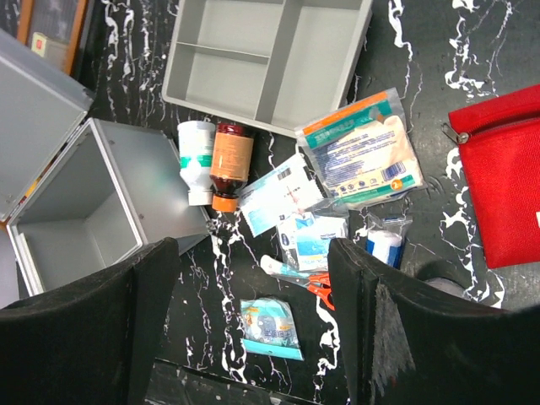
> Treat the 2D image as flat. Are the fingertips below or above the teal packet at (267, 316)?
above
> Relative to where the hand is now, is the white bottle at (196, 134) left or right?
left
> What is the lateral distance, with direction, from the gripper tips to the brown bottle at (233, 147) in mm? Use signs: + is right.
-29
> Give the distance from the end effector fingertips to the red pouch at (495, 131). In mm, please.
226
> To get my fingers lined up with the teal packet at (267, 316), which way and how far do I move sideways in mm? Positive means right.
+5
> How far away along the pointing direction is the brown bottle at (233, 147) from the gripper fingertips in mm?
197
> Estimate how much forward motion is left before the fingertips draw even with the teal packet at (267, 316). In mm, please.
64
